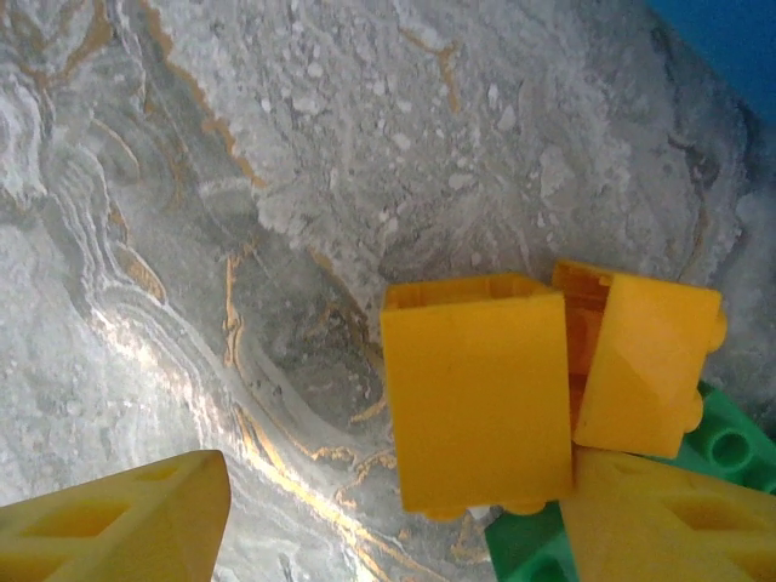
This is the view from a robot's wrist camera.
<question>Is the green brick @ (729, 441) or the yellow brick @ (478, 389) nearer my end effector?</question>
<answer>The answer is the yellow brick.</answer>
